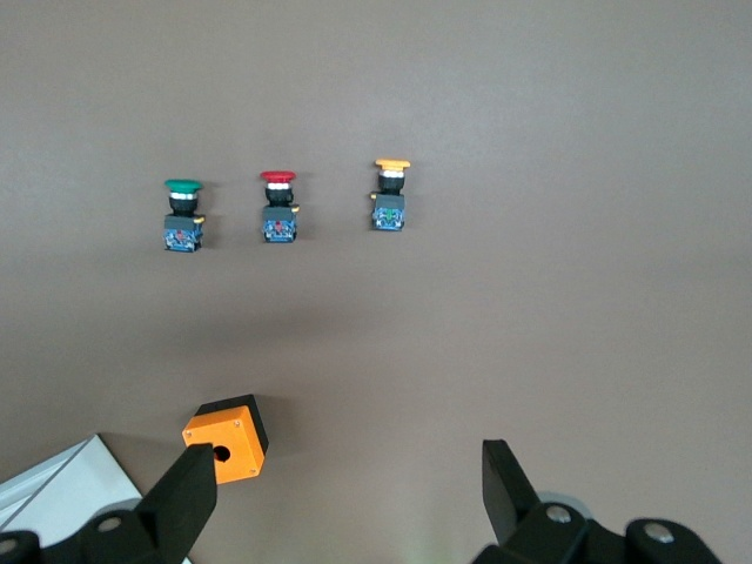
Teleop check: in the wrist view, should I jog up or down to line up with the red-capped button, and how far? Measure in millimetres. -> Target offset 137 mm up.
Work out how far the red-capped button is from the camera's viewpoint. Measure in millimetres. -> 491 mm or so.
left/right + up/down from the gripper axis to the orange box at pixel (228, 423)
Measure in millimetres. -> The gripper should go 159 mm to the left and 142 mm down.
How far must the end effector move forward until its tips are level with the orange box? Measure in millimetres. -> 345 mm.
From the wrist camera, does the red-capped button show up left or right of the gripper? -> The red-capped button? left.
